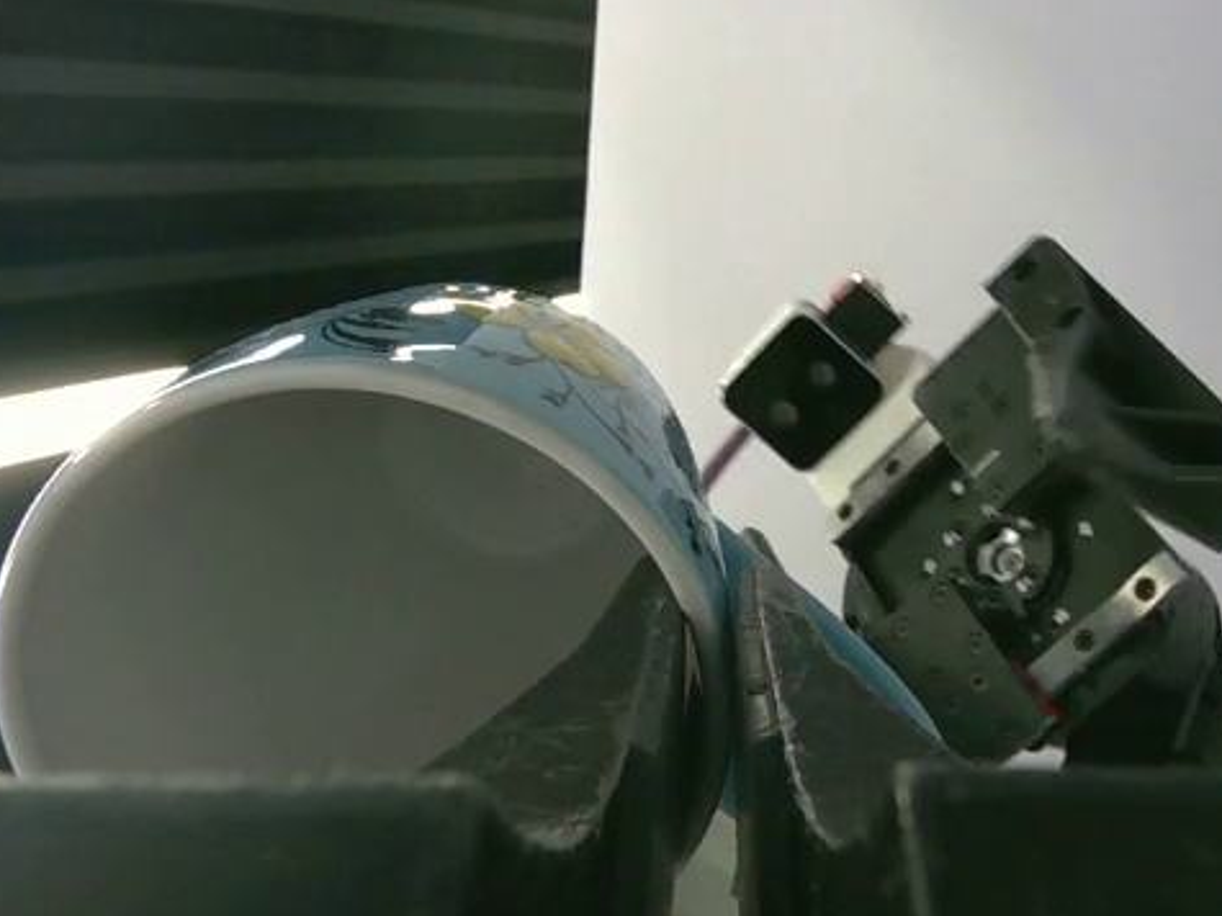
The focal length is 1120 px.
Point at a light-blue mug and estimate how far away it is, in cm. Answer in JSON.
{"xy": [330, 549], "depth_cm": 17.5}
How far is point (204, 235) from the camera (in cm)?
212.7
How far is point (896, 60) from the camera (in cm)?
74.9
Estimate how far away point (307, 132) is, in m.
2.233
